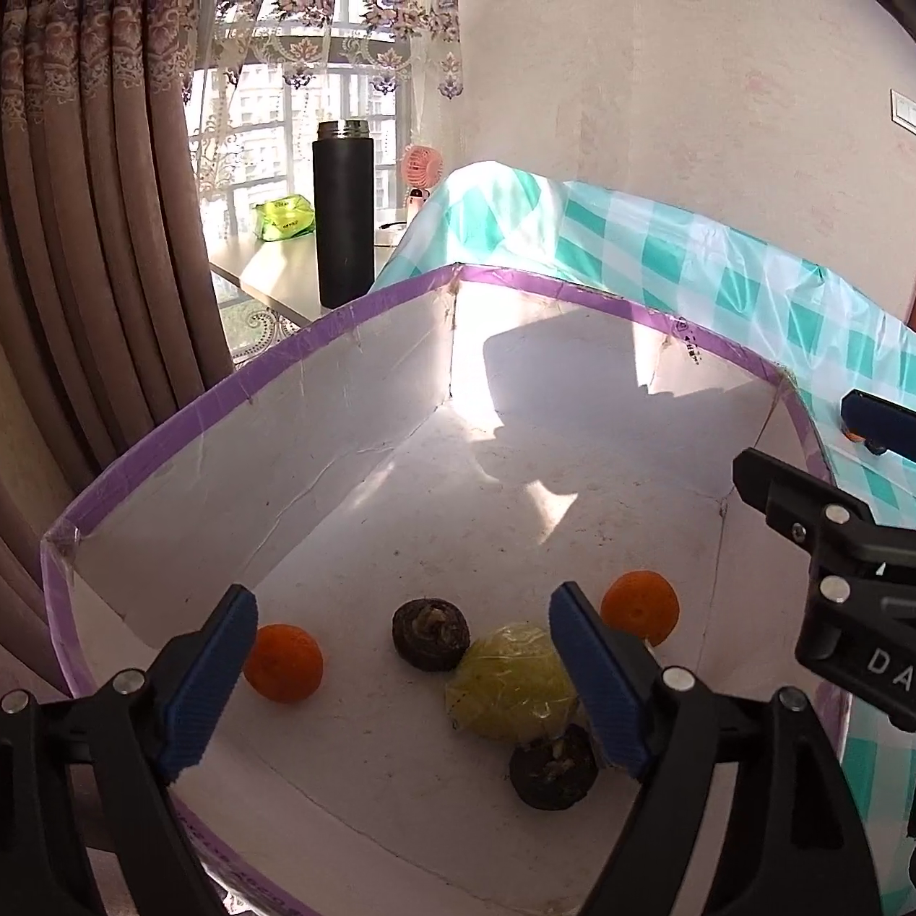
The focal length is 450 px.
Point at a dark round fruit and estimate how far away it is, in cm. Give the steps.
Pixel: (428, 631)
Endpoints: (392, 634), (469, 634)
Apparent size = 469 - 392 = 77 px
Physical size ~ 3.6 cm
Depth = focal length * physical size / apparent size = 450 * 3.6 / 77 = 21.0 cm
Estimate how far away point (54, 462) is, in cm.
58.6
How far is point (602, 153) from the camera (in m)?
0.742
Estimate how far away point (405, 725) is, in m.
0.183
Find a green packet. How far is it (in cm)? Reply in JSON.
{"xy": [288, 217], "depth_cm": 77.8}
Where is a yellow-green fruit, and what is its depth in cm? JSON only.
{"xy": [508, 693], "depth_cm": 16.2}
